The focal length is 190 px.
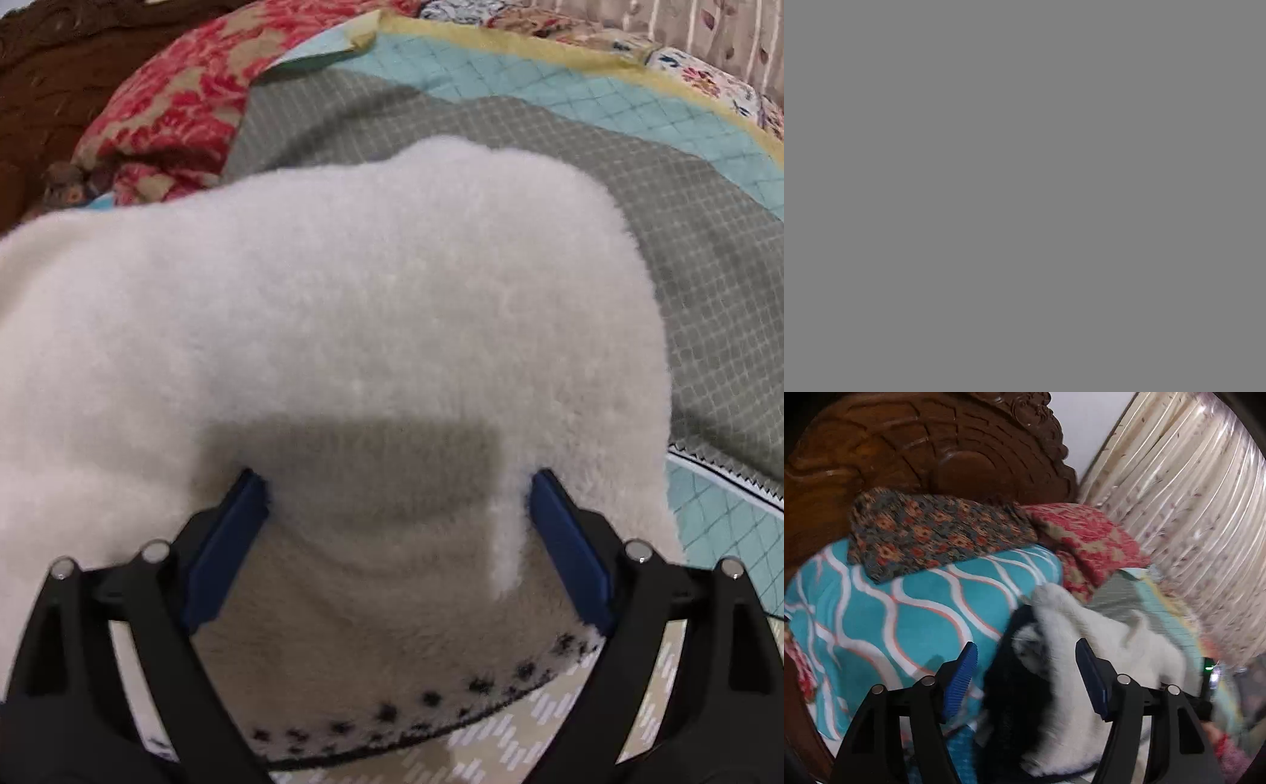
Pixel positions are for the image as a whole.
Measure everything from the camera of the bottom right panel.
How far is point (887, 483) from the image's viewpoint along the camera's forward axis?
10.18 inches

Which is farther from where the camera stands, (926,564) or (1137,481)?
(1137,481)

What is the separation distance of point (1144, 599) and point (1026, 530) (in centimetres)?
42.8

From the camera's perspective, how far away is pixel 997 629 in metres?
0.232

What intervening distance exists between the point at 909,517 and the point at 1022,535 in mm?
285

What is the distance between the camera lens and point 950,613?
0.201m

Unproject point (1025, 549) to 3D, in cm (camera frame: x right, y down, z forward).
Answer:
(0.1, -11.3, 43.5)

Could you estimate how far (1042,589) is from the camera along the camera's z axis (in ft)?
0.820

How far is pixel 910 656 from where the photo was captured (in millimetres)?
143

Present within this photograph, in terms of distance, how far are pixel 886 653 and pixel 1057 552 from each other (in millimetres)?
470

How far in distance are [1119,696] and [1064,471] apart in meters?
0.926

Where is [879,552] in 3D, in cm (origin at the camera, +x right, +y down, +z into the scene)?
(-21.5, -6.4, 20.6)

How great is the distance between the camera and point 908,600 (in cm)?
19.1

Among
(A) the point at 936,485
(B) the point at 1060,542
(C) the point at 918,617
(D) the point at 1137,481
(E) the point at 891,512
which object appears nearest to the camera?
(C) the point at 918,617

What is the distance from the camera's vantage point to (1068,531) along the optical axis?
1.642 feet

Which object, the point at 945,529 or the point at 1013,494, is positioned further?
the point at 1013,494

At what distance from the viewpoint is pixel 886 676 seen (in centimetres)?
11.6

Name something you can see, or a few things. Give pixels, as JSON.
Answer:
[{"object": "carved wooden headboard", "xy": [928, 443]}, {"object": "pleated curtain", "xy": [1184, 519]}]
